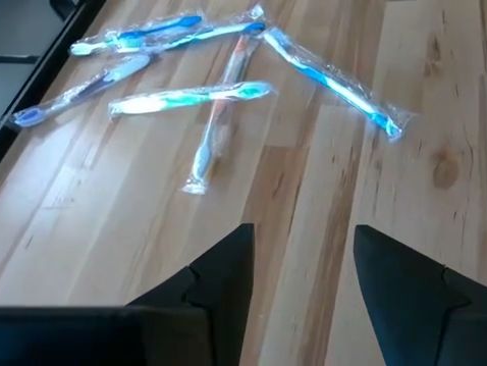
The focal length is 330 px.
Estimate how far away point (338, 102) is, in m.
0.312
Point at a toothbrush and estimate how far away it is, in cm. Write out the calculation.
Pixel: (33, 115)
Edges: (16, 123), (150, 57)
Size in pixels = √((150 − 16)² + (123 − 57)²) = 149 px
Actual size ≈ 17.7 cm
Depth = focal length × actual size ÷ size in pixels = 330 × 17.7 ÷ 149 = 39.2 cm
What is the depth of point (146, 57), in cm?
40.2
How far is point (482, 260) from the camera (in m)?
0.224
